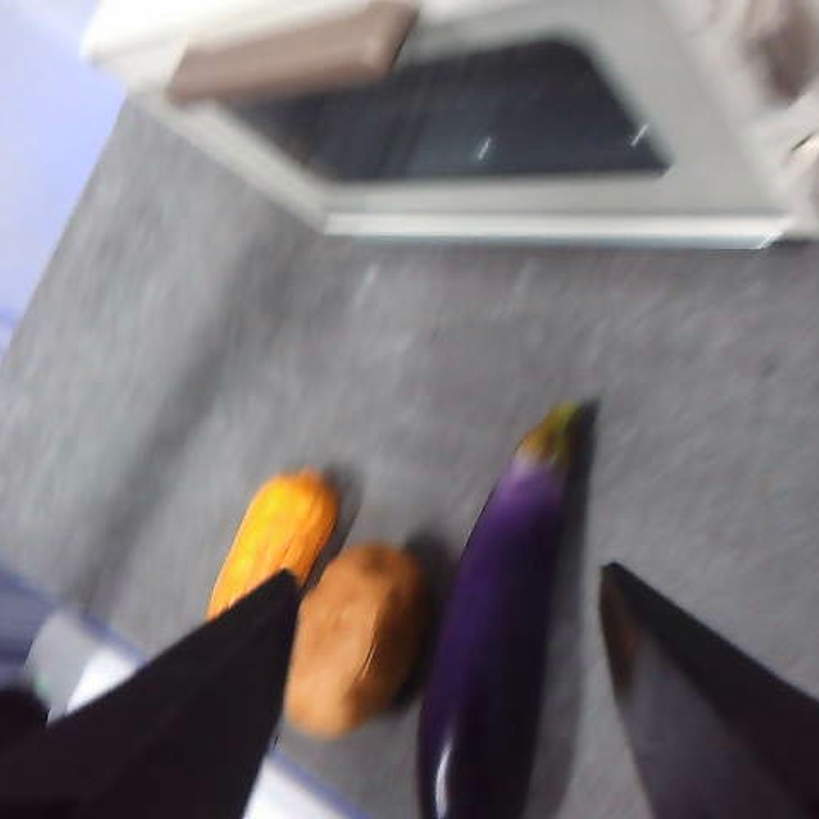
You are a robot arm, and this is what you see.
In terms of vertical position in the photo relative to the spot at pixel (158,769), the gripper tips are further up.
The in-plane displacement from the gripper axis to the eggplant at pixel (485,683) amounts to 1.5 centimetres to the right and 14.8 centimetres down.
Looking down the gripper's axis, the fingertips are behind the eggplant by 15.0 centimetres.
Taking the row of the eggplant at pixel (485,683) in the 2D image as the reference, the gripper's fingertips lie above it.
